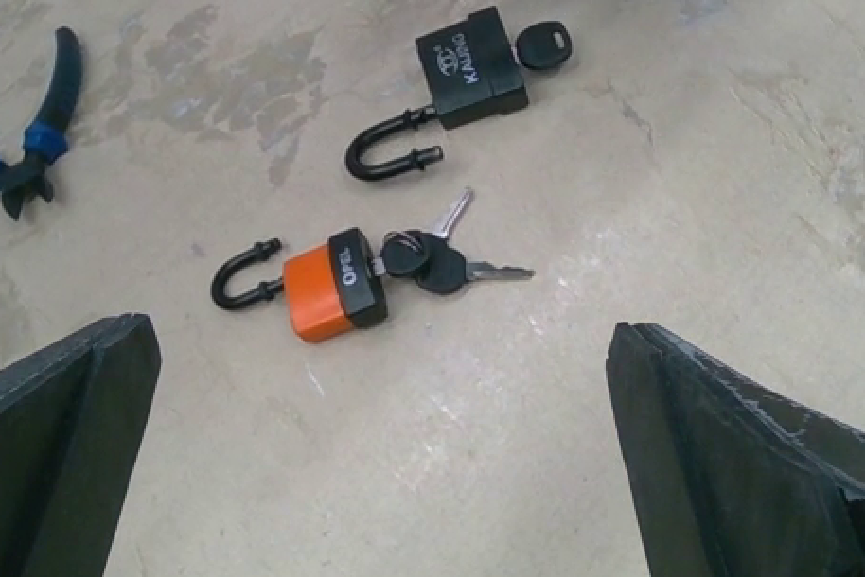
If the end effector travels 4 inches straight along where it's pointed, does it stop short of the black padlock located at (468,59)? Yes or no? yes
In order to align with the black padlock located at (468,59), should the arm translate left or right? right
